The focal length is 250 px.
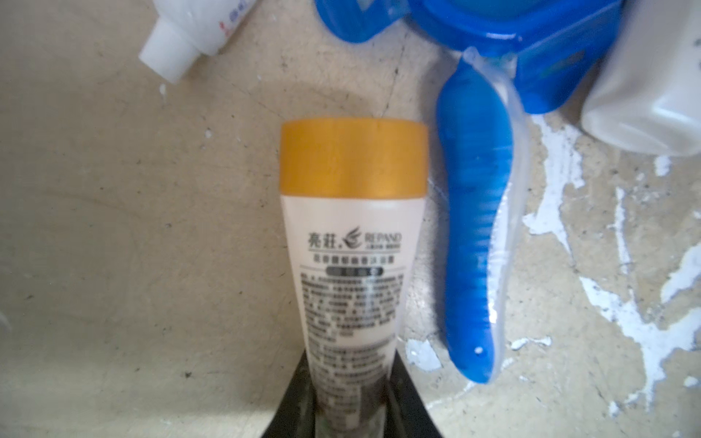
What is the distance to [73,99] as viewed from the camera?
3.37 inches

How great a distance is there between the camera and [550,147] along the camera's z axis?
0.095 meters

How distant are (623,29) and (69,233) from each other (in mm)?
202

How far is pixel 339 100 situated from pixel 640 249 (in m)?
0.136

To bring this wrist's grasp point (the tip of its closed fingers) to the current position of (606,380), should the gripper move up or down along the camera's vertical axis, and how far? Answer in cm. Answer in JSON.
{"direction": "down", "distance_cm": 1.8}

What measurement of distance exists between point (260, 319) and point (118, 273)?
2.20 inches

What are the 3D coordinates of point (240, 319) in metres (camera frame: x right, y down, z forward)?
(-0.043, 0.039, 0.098)

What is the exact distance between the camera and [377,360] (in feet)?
0.219

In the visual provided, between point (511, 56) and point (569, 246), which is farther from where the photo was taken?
point (569, 246)

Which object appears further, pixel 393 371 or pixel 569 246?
pixel 569 246

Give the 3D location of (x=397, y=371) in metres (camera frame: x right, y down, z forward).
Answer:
(0.015, 0.045, 0.077)

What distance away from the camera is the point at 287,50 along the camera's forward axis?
87 mm

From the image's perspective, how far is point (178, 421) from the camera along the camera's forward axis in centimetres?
10.2

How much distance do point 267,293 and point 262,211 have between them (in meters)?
0.030

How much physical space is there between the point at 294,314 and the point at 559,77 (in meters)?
0.127

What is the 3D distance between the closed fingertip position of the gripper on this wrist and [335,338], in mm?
38

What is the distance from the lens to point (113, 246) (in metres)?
0.092

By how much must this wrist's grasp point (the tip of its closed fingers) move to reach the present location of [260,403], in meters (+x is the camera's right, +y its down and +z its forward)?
(-0.037, 0.023, 0.008)

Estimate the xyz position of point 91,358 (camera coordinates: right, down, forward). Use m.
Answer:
(-0.102, 0.053, 0.097)

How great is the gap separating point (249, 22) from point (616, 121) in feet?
0.412

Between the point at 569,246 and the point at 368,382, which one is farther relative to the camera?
the point at 569,246

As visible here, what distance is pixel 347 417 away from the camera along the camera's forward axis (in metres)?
0.067

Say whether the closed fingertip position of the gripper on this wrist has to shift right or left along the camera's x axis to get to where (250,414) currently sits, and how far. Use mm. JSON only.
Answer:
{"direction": "left", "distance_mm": 41}

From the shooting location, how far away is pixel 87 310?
0.311ft

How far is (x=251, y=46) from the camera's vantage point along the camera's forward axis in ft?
0.283
